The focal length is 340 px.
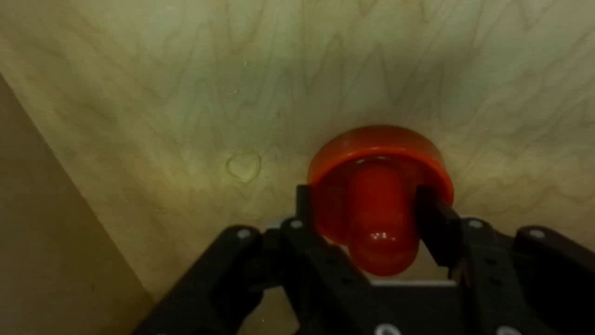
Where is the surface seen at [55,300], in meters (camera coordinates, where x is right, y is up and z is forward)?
(-0.136, -0.073, 0.190)

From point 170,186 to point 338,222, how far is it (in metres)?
0.103

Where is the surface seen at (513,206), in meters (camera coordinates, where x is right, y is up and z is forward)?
(0.123, -0.022, 0.197)

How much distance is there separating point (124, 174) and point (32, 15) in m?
0.089

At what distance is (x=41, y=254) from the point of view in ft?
0.597

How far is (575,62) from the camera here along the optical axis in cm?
14.3

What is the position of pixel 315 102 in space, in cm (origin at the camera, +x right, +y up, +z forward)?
(0.7, 3.2, 16.5)

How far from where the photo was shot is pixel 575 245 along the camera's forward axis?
11.1 centimetres

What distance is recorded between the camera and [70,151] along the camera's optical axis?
0.192m

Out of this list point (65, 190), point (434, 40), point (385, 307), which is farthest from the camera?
point (65, 190)

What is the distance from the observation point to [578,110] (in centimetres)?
15.7

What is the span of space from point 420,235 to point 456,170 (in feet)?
0.165

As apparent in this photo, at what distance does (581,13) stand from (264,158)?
0.151 metres

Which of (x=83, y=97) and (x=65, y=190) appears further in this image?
(x=65, y=190)

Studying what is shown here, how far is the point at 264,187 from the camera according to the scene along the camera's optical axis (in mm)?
203

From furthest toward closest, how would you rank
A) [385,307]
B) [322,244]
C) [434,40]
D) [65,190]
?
[65,190] → [434,40] → [322,244] → [385,307]

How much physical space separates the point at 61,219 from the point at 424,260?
0.229 meters

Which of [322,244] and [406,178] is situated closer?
[322,244]

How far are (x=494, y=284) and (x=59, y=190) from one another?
21.7 centimetres

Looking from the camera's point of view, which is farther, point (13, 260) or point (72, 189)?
point (72, 189)

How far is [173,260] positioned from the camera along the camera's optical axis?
10.03 inches

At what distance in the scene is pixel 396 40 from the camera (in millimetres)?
144

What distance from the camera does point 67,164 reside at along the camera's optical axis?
19.7 centimetres
